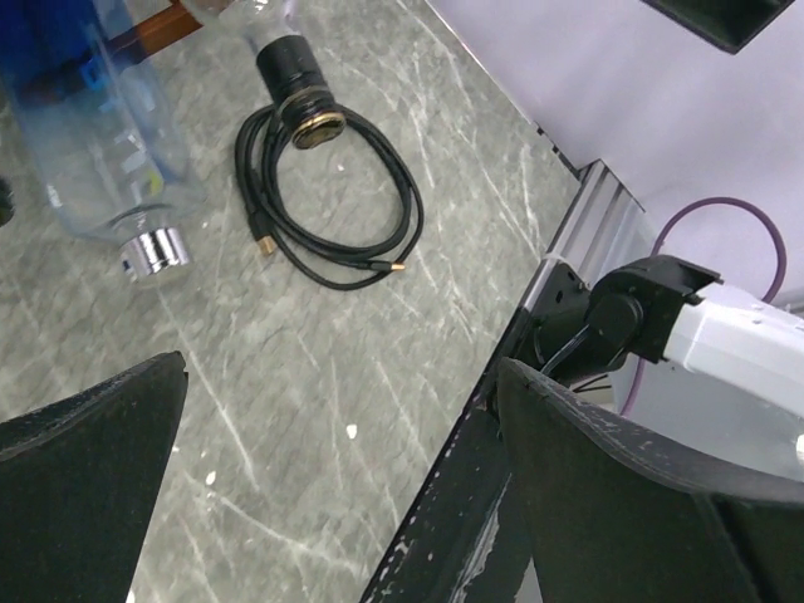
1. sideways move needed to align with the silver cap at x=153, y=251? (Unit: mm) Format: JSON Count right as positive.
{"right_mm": -100}
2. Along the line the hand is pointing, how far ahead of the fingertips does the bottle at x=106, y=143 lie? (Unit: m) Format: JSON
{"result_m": 0.15}
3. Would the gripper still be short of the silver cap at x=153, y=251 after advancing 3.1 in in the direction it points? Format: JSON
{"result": true}
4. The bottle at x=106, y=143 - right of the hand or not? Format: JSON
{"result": false}
